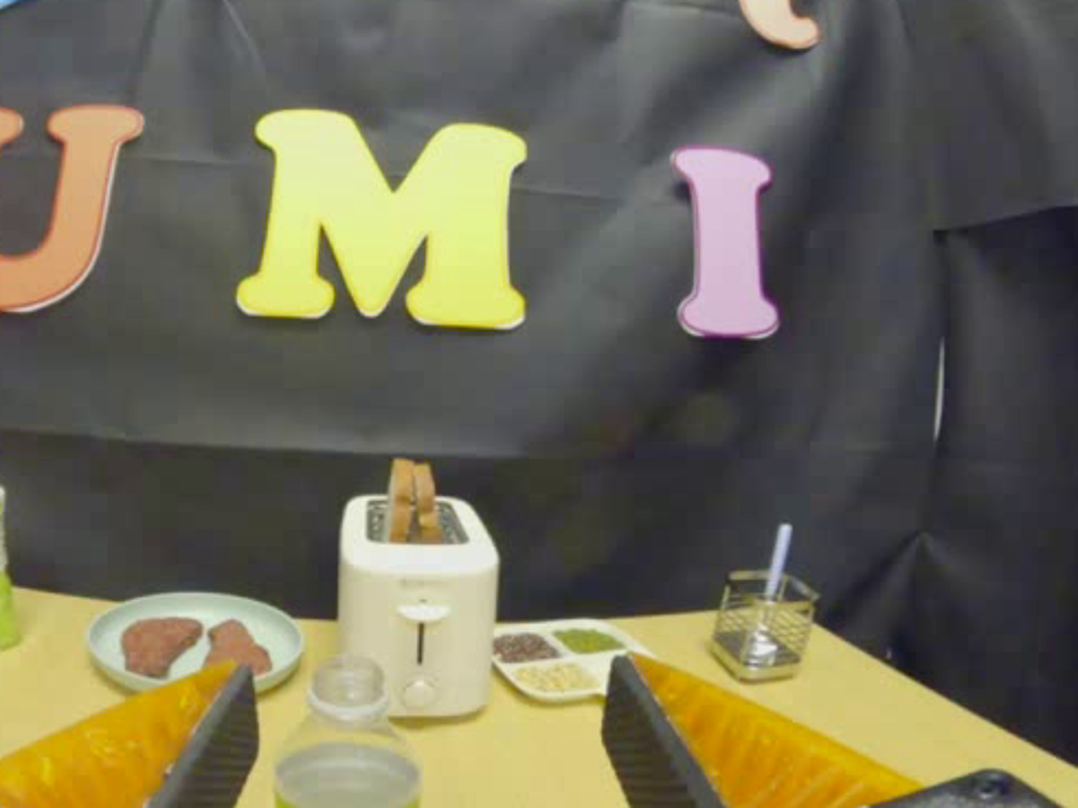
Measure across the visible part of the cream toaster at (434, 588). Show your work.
Real size ≈ 12.2 cm
Edge pixels: (339, 588), (497, 588)
Size in pixels = 497 − 339 = 158 px
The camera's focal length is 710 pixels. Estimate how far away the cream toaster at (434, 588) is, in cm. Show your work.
Depth = focal length × real size ÷ size in pixels = 710 × 12.2 ÷ 158 = 54.8 cm
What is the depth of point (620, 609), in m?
0.872
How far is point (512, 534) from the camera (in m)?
0.842
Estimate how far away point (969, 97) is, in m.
0.816
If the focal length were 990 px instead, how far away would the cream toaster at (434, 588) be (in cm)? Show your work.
Depth = focal length × real size ÷ size in pixels = 990 × 12.2 ÷ 158 = 76.4 cm
